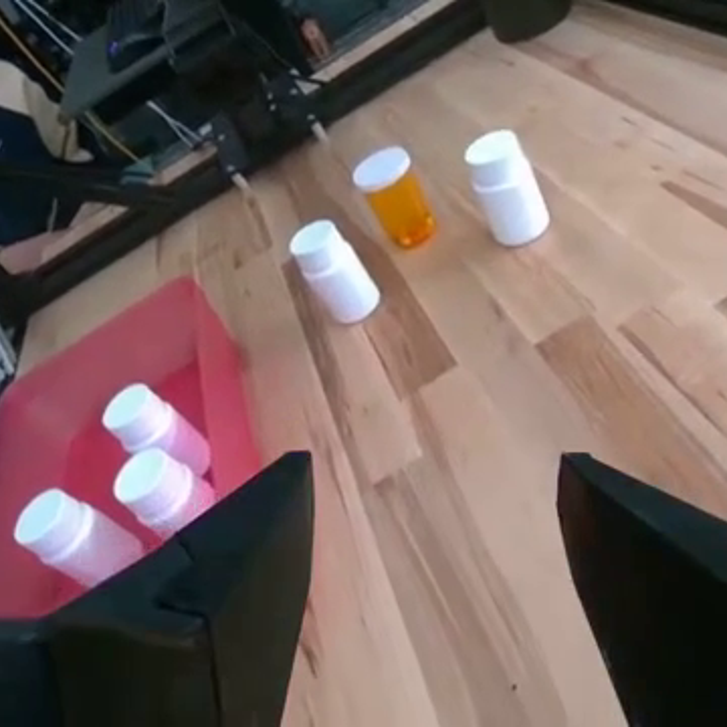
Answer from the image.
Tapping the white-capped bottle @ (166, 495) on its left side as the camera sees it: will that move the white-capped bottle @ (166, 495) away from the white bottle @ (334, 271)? no
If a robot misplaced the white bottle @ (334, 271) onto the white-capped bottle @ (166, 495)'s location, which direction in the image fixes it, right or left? right
